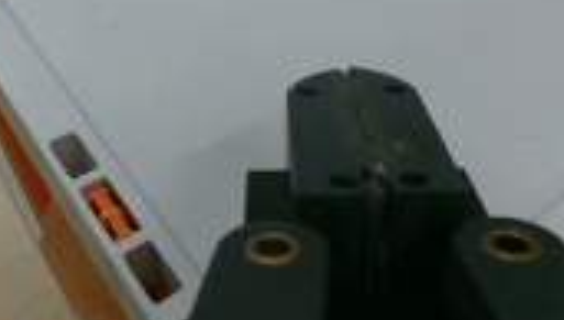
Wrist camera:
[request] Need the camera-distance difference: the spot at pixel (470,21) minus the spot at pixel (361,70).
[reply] by 1.1 inches
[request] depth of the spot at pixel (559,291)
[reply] Approximately 2.5 inches.
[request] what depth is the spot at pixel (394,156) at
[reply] 3.2 inches, roughly.
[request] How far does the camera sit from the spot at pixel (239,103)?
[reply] 4.3 inches.
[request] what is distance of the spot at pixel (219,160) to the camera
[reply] 3.9 inches, roughly.
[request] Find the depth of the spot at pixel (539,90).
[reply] That's 4.6 inches.
